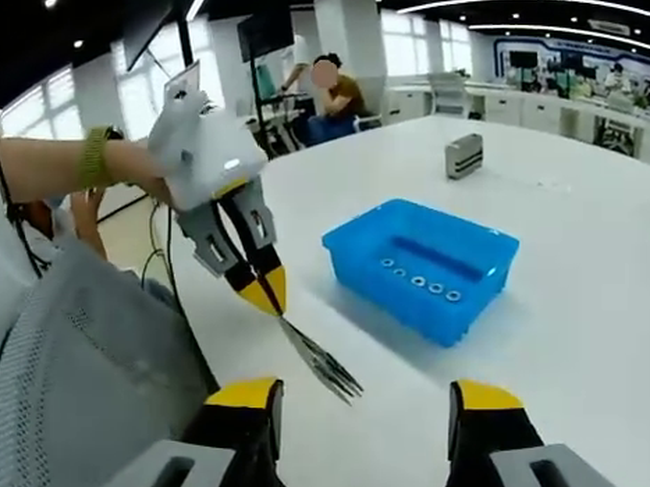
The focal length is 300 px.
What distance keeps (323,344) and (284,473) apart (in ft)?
0.40

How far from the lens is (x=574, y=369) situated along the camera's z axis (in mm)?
157

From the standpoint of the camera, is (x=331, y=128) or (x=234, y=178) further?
(x=331, y=128)

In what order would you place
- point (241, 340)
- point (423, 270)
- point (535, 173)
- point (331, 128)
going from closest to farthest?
point (241, 340) < point (423, 270) < point (535, 173) < point (331, 128)

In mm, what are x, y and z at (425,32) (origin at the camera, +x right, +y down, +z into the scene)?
(1824, -4170, 4438)

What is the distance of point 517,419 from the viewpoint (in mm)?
62

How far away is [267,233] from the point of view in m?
0.26

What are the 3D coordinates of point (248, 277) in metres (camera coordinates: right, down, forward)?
(-0.068, 0.030, 0.253)

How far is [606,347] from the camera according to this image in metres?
0.16

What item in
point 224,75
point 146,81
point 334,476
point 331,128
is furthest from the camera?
point 224,75

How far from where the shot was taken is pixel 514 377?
0.575ft

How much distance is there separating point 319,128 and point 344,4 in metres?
2.65

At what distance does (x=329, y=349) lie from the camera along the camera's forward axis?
0.24 meters

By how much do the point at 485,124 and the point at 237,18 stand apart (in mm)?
4133

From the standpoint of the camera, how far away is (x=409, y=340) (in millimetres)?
235

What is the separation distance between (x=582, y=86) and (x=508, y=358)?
5474 millimetres

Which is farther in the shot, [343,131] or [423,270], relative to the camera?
[343,131]

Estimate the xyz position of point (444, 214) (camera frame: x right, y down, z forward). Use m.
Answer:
(0.127, -0.031, 0.295)

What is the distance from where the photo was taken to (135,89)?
2943 mm

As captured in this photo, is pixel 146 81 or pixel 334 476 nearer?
pixel 334 476

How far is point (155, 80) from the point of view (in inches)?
119.40

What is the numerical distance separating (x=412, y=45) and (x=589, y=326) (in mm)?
5881

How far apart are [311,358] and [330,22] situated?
4.47 meters
